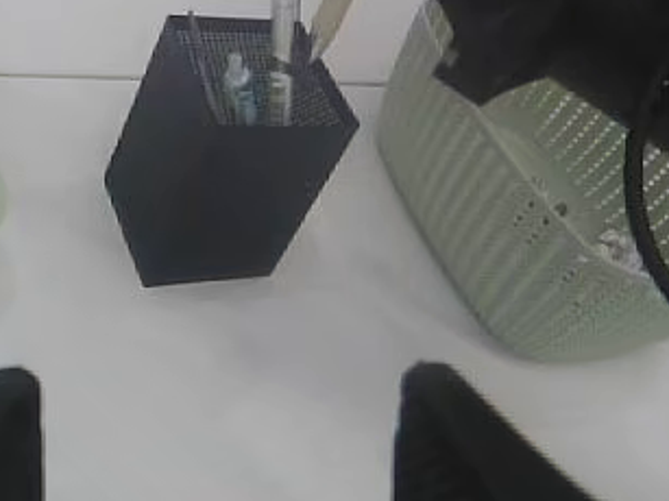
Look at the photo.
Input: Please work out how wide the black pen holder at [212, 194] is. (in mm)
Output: approximately 97 millimeters
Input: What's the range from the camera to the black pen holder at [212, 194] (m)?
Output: approximately 0.464 meters
